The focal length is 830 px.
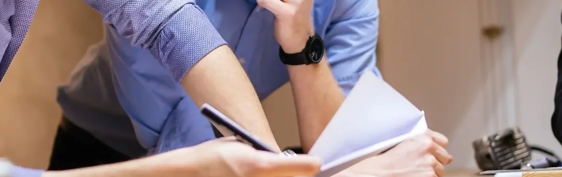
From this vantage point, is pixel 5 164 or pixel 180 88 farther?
pixel 180 88

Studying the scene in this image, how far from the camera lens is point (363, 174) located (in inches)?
40.8

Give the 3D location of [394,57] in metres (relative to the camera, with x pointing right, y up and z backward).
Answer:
(0.41, 0.11, -2.99)

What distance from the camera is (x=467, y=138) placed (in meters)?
2.81

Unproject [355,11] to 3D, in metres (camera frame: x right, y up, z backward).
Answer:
(0.12, 0.13, -1.37)

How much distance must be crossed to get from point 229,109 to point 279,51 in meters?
0.22

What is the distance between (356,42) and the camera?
1.35 metres

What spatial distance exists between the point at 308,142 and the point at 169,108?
217 mm

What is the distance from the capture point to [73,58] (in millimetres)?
1319

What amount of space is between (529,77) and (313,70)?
67.6 inches

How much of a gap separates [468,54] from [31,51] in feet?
6.69

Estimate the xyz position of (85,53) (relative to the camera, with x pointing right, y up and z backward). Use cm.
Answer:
(-32, 6, -135)

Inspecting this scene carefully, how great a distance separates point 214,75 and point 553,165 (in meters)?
0.60

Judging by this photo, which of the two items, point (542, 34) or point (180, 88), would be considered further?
point (542, 34)

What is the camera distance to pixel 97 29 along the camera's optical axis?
1.32 meters

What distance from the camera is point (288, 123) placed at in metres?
1.35

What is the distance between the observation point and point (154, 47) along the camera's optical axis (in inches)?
44.4

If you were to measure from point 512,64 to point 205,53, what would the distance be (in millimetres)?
1927

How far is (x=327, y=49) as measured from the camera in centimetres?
136

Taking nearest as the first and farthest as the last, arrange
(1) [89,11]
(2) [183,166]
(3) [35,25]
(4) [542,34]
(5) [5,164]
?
(5) [5,164], (2) [183,166], (3) [35,25], (1) [89,11], (4) [542,34]

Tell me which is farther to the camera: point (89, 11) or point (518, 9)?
point (518, 9)

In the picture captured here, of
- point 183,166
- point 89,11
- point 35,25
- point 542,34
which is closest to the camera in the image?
point 183,166

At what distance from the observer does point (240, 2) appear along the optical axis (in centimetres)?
129
